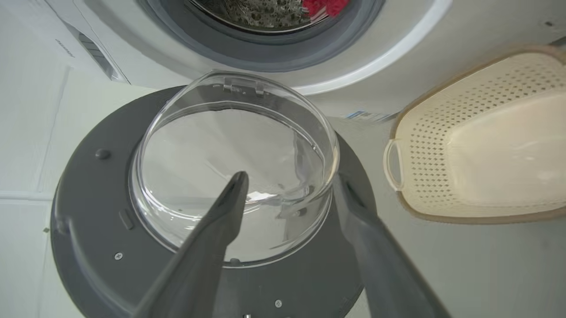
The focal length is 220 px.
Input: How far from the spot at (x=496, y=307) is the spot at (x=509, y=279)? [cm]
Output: 5.5 centimeters
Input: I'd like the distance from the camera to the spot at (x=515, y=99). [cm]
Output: 31.8 centimeters
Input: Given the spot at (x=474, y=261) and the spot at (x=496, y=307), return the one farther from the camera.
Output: The spot at (x=474, y=261)
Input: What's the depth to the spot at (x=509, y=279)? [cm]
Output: 34.4 centimeters
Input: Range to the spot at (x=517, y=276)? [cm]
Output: 33.3 centimeters
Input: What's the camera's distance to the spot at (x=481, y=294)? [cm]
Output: 37.8 centimeters
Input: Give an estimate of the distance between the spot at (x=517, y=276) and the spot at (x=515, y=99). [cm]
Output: 29.1 centimeters
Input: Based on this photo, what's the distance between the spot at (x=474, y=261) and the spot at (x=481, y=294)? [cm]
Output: 5.8 centimeters
